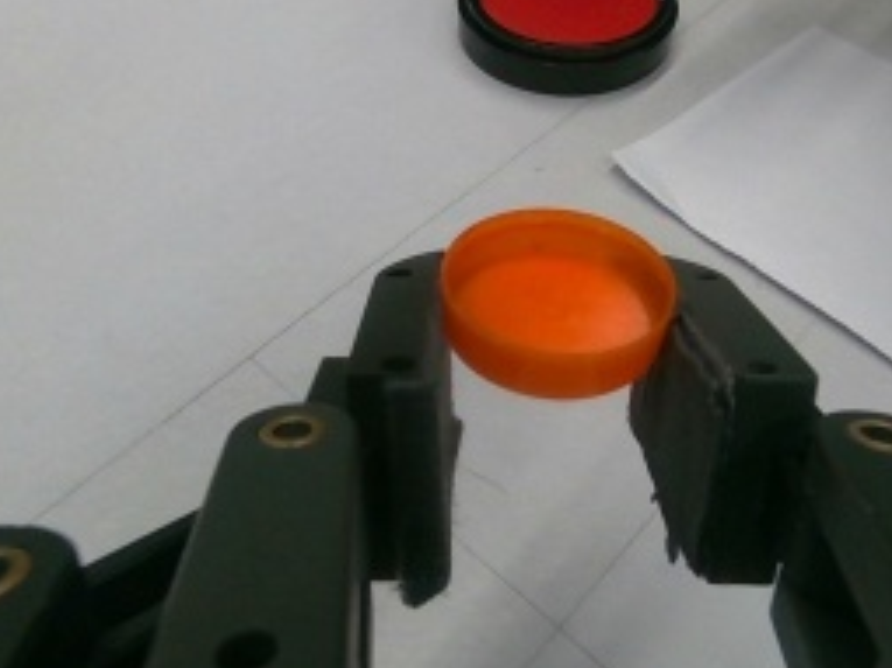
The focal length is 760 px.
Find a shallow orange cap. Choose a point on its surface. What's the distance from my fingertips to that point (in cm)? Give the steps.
Where the fingertips would meet: pixel (527, 359), depth ≈ 10.8 cm
Shallow orange cap: pixel (557, 285), depth ≈ 10.6 cm
Ahead = object depth - fingertip depth = 10.6 - 10.8 = -0.2 cm
Right of the fingertips ≈ 0.4 cm
Down from the fingertips ≈ -1.0 cm
Total distance = √(ahead² + right² + down²) = √((-0.2)² + 0.4² + (-1.0)²) = 1.1 cm
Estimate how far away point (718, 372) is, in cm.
8.7
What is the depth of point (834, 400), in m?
0.171
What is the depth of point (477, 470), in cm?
16.0
